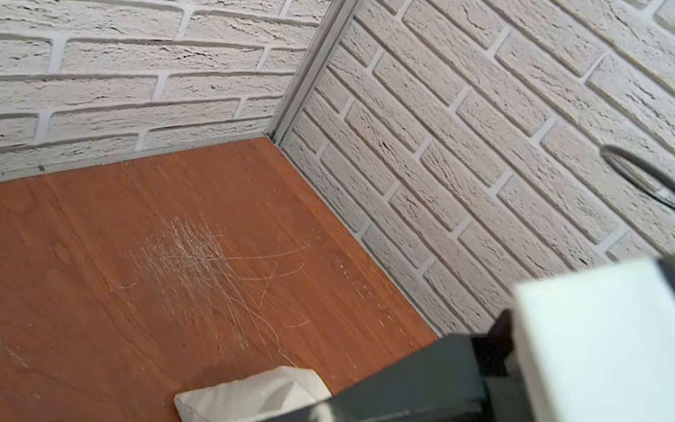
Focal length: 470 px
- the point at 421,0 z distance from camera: 0.679 metres
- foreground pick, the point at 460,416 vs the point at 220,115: the point at 460,416
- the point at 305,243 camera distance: 0.711 metres
